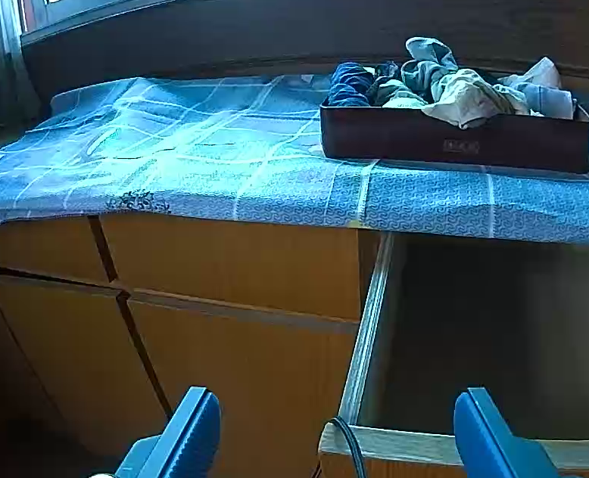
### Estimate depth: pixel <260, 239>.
18.9 inches

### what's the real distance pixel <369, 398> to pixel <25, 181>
20.6 inches

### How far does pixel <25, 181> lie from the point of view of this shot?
21.7 inches

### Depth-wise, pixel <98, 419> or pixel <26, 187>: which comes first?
pixel <26, 187>

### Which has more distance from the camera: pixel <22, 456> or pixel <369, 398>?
pixel <22, 456>

